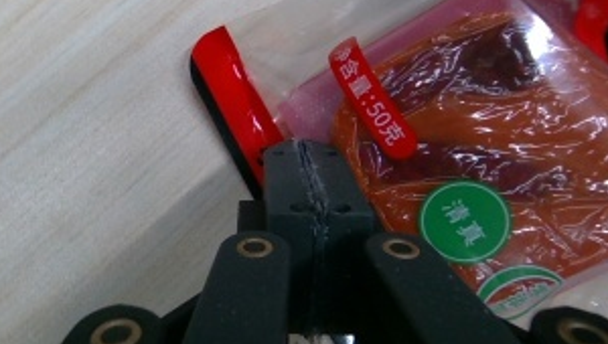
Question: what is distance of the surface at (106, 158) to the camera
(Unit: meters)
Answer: Somewhere near 0.109m.

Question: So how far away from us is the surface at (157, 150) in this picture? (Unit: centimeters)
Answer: 11.2cm, roughly.

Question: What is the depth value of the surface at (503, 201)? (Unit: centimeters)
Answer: Roughly 9.8cm from the viewpoint.

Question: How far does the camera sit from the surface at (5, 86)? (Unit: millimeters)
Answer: About 107mm.

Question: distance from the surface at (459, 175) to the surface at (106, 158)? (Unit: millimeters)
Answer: roughly 85mm

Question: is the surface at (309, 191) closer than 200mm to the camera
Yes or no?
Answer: yes

